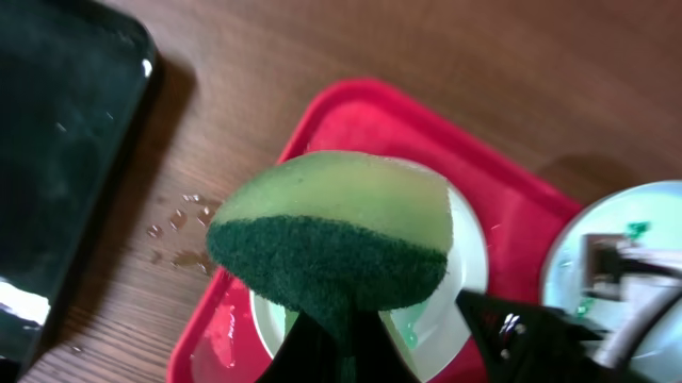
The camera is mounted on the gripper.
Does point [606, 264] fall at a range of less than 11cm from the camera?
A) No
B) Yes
A
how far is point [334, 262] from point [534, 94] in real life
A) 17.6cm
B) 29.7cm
B
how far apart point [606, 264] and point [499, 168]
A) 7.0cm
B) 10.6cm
B
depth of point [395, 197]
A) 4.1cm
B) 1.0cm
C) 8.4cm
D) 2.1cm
C
